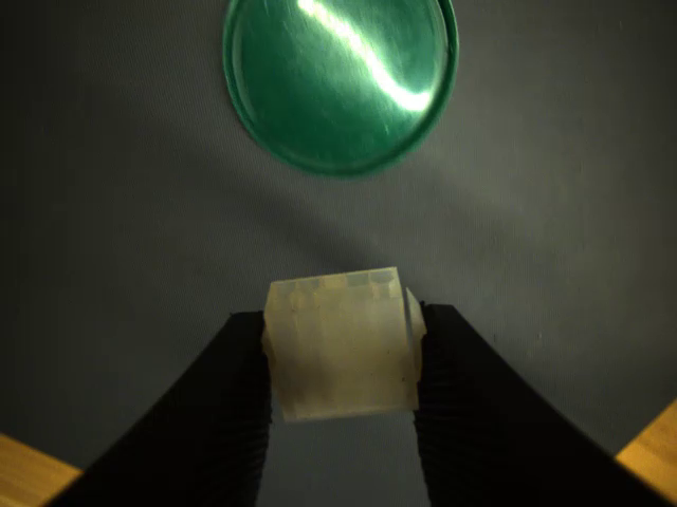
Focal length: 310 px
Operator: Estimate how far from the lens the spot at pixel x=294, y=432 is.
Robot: 18.4 centimeters
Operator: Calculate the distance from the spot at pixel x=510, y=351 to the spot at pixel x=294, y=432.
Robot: 18.3 centimeters
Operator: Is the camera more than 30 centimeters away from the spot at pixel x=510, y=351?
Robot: No
